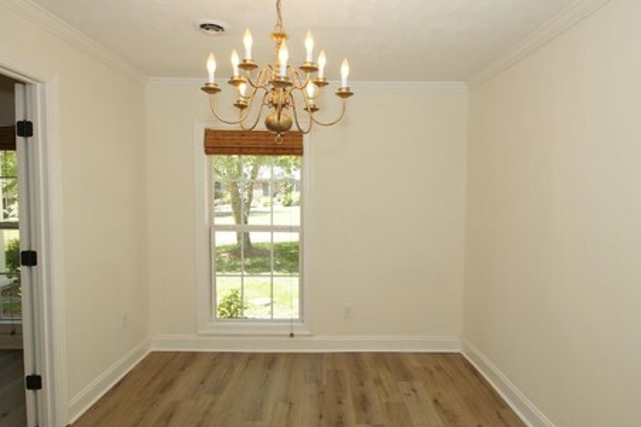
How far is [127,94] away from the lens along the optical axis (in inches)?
133

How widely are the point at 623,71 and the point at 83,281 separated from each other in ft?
11.0

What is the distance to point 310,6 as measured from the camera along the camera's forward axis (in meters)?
2.19

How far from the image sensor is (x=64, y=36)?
2563 mm

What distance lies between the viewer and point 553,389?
230 centimetres

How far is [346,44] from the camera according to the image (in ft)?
9.00

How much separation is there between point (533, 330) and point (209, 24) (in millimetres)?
2811

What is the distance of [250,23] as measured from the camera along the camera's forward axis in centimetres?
241

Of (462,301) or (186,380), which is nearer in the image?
(186,380)

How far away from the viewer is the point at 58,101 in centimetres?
253

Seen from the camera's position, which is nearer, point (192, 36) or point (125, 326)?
point (192, 36)

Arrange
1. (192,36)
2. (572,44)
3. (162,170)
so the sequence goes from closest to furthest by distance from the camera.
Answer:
1. (572,44)
2. (192,36)
3. (162,170)

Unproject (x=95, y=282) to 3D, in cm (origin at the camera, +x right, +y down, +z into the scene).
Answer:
(-162, 50, 291)

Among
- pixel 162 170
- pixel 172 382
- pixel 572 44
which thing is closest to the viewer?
pixel 572 44

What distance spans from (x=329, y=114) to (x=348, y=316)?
191 cm

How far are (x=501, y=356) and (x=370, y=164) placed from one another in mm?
1954

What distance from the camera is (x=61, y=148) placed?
100 inches

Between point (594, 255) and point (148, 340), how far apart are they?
3.62 meters

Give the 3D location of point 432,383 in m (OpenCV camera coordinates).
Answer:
(0.90, 1.36, 3.10)

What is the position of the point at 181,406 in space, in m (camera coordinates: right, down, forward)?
(-0.98, 1.36, 2.79)

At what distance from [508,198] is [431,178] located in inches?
35.6

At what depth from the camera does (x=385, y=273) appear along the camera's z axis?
3767 millimetres
